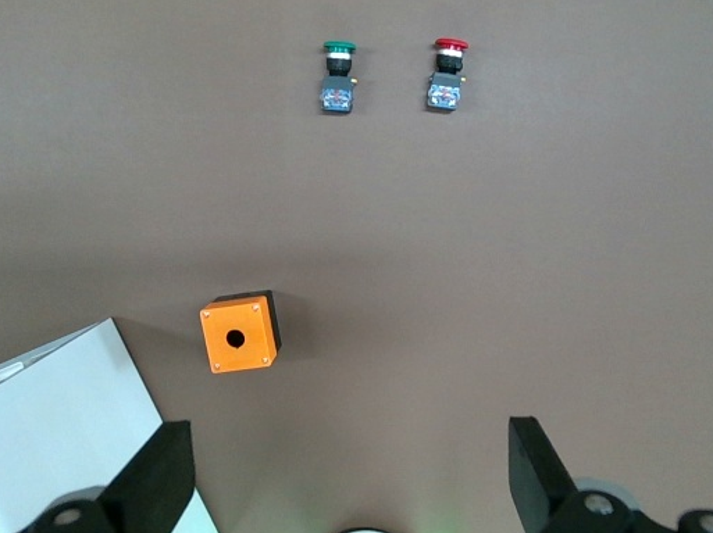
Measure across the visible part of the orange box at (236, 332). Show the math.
True span ≈ 8.5 cm
Endpoints: (204, 337), (277, 327)
Apparent span = √((277 − 204)² + (337 − 327)²) = 74 px
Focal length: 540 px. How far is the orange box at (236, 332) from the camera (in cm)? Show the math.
Depth = focal length × true span / apparent span = 540 × 8.5 / 74 = 62.0 cm
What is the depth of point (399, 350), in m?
0.693
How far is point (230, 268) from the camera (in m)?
0.680
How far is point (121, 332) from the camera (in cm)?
69.6
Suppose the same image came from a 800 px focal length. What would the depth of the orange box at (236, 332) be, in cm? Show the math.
Depth = focal length × true span / apparent span = 800 × 8.5 / 74 = 91.9 cm
